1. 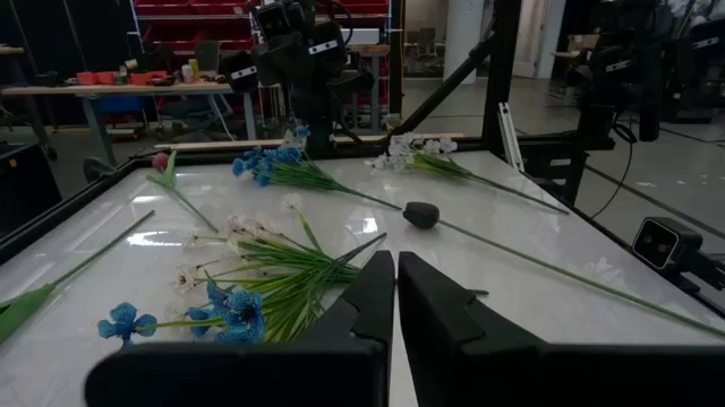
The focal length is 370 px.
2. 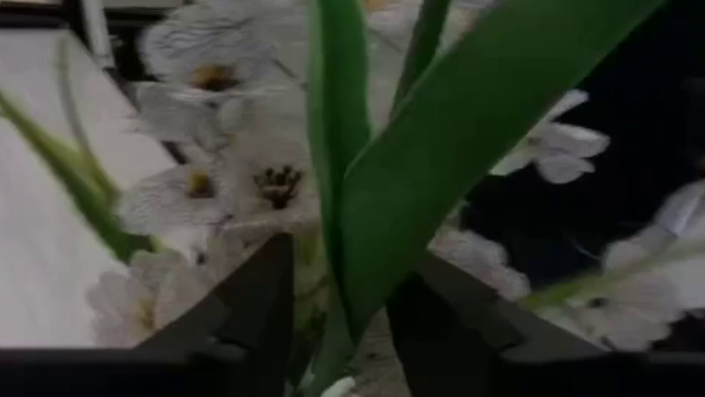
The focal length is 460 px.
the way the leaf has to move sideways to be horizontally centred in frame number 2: left.
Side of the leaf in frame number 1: left.
